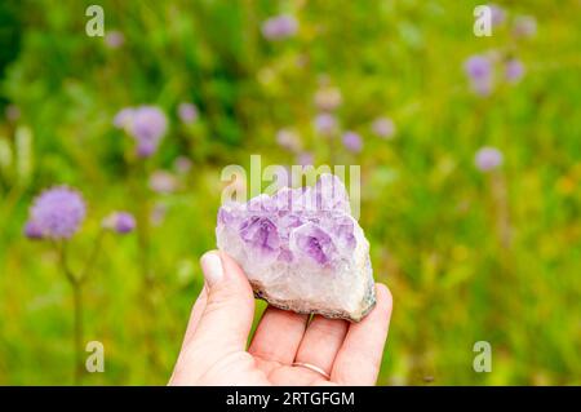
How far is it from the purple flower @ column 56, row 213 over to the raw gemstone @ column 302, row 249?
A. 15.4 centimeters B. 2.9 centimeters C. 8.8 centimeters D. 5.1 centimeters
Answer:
A
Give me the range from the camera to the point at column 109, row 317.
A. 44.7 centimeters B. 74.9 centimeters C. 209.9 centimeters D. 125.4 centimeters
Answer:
B
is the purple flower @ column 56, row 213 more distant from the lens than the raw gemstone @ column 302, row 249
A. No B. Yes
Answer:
B
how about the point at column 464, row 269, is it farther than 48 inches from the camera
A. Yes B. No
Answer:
B
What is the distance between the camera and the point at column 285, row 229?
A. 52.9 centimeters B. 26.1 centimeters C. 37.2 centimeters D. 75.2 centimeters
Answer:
A
